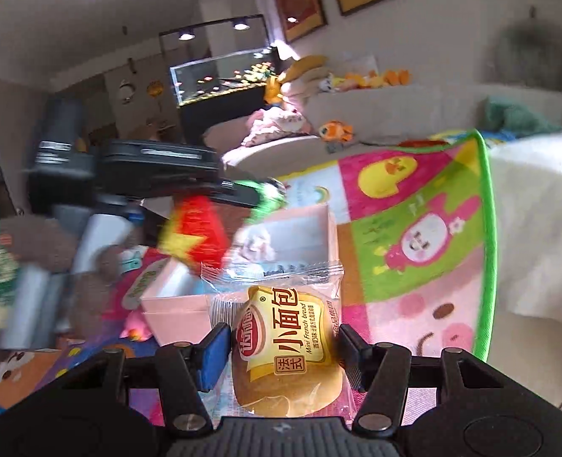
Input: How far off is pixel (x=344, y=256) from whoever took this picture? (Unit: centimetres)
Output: 41.0 cm
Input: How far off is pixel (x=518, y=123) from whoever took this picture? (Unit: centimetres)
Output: 60.9 cm
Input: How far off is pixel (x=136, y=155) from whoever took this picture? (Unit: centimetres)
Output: 18.2 cm
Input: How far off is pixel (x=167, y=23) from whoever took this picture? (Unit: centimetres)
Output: 374.8 cm
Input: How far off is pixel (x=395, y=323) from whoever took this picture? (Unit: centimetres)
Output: 27.4 cm
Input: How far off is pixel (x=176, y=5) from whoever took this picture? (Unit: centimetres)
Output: 328.9 cm
